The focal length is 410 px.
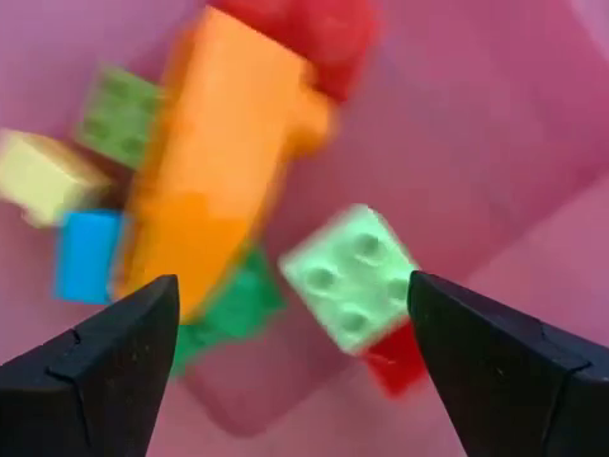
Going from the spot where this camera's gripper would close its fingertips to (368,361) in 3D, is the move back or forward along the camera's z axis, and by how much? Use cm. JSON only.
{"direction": "forward", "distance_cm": 4.1}

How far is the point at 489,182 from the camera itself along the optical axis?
7.38 inches

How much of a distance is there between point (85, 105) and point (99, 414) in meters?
0.145

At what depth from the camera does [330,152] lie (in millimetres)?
179

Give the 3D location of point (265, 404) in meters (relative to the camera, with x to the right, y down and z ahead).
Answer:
(-0.018, 0.080, 0.187)

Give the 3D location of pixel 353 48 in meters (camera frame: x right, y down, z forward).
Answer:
(0.016, -0.060, 0.139)

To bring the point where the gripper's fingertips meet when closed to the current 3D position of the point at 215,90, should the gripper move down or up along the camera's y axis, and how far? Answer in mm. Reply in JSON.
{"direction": "up", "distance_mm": 59}

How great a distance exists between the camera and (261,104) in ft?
0.420

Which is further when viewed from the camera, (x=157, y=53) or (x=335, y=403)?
(x=335, y=403)

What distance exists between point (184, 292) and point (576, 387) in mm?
97

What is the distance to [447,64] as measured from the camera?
0.180 m

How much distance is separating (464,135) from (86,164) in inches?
6.22

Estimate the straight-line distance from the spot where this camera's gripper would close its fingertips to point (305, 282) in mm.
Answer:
20

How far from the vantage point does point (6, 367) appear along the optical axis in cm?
5.8

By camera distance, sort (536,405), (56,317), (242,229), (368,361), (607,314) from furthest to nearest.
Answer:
(607,314)
(56,317)
(368,361)
(242,229)
(536,405)

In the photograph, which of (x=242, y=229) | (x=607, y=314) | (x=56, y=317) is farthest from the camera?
(x=607, y=314)

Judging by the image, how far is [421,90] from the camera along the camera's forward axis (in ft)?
0.592

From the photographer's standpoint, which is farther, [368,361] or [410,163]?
[410,163]

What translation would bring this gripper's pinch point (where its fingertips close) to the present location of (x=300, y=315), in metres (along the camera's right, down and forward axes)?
(-0.002, 0.020, 0.075)

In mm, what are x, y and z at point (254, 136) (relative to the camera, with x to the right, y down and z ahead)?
(-16, -29, 128)

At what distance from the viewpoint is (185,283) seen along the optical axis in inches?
4.86

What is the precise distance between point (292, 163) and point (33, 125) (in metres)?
0.111

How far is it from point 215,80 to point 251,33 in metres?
0.019

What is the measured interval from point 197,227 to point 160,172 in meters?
0.020

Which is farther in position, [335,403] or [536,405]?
[335,403]

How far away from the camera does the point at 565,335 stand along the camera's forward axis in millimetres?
77

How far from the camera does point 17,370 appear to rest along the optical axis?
0.186 ft
